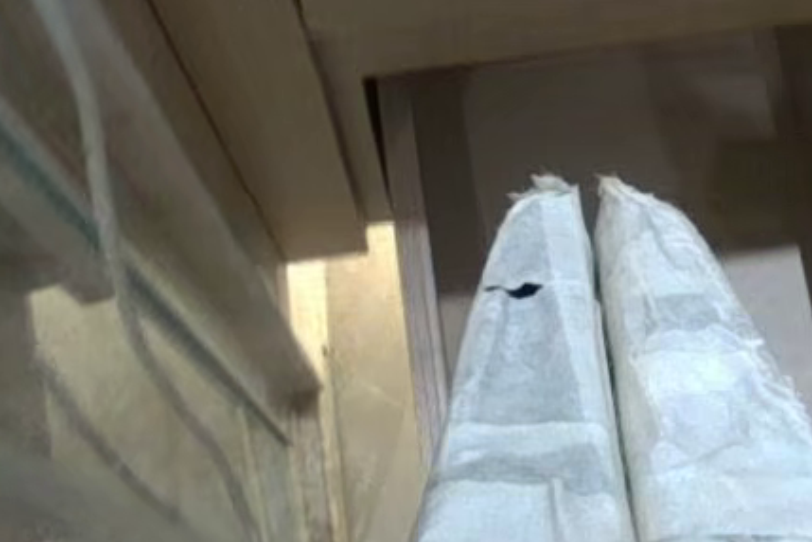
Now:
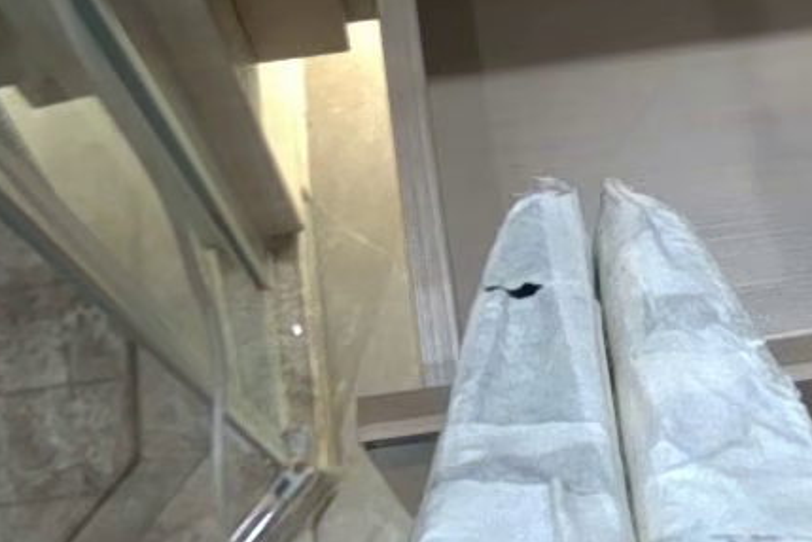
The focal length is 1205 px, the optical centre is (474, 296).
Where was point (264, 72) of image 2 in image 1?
[291, 274]
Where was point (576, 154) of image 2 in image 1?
hidden
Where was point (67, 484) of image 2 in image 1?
out of view
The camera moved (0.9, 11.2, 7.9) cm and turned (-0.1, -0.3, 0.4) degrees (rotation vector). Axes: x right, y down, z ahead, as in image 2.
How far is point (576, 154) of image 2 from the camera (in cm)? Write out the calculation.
Match in image 1: hidden, so can't triangulate
Depth ~ 61.8 cm
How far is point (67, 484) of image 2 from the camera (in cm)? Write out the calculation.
Match in image 1: out of view, so can't triangulate
Depth ~ 77.7 cm
